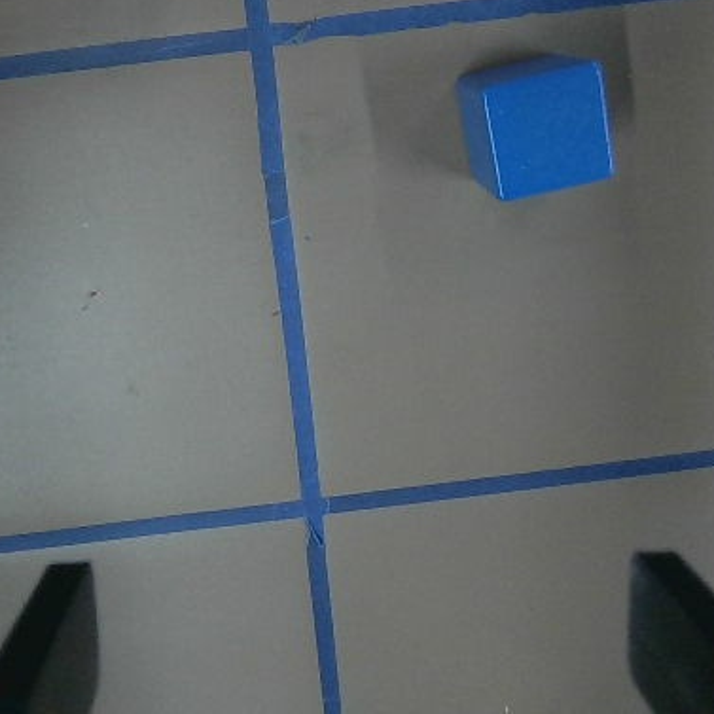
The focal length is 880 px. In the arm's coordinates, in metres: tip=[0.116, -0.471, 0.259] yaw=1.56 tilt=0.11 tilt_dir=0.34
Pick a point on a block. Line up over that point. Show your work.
Block: at (535, 116)
Where the gripper would land: (295, 259)
Error right in the picture ≈ 0.096 m
Error up in the picture ≈ 0.069 m
Picture right, in the arm's axes = (cos(yaw), sin(yaw)) = (cos(1.56), sin(1.56)) = (0.011, 1.000)
Picture up, in the arm's axes = (-sin(yaw), cos(yaw)) = (-1.000, 0.011)
Move = error right * picture right + error up * picture up = 0.096 * (0.011, 1.000) + 0.069 * (-1.000, 0.011) = (-0.068, 0.097) m
New position = tip + move = (0.116, -0.471) + (-0.068, 0.097) = (0.048, -0.374) m
Distance to move = sqrt((-0.068)^2 + 0.097^2) = 0.118 m
Lined up before the move (within 0.02 m)? 0.118 >= 0.02, so no
